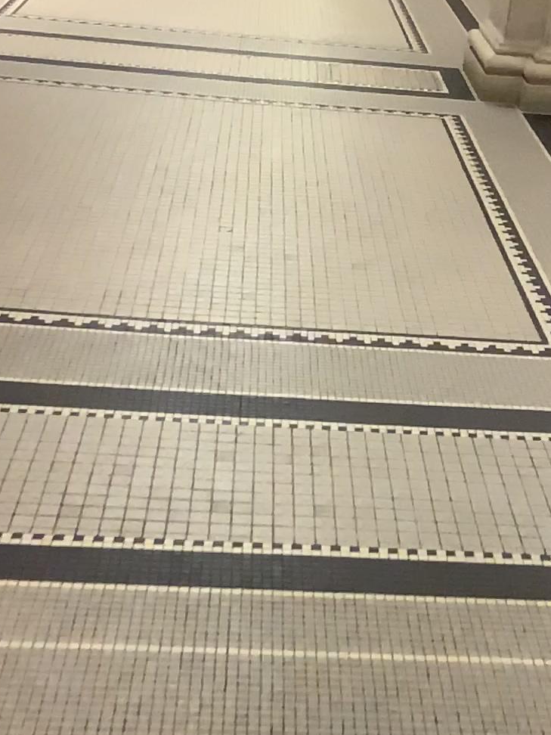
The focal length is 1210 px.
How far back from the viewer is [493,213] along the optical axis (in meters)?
4.44

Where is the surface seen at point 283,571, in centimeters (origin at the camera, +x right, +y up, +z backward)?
(2, -40, -235)

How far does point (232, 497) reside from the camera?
8.47ft

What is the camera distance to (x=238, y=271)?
379 centimetres

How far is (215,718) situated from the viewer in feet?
6.47

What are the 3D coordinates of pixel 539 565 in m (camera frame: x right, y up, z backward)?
(0.54, -0.41, -2.43)

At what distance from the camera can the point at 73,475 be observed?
2.63 metres

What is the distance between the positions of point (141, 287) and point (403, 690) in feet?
6.07

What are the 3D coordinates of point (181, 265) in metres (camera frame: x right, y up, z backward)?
(-0.29, 0.31, -3.80)

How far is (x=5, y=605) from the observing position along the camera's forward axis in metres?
2.22

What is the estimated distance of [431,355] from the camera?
3320 millimetres

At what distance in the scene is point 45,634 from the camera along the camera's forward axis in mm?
2145

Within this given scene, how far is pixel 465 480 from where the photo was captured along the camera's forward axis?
8.92ft
